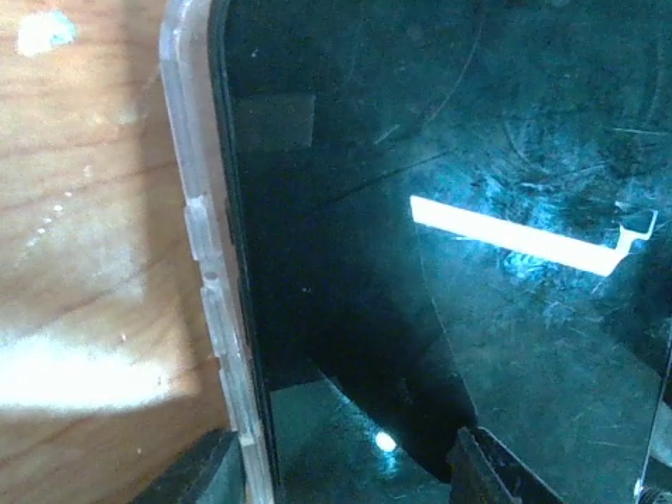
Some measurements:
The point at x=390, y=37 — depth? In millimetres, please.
Approximately 74 millimetres.
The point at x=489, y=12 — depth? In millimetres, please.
Approximately 78 millimetres.
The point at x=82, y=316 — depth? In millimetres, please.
Approximately 72 millimetres.
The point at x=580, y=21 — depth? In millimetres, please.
Approximately 84 millimetres.
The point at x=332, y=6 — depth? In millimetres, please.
Approximately 70 millimetres.
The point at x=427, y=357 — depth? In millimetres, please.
Approximately 93 millimetres.
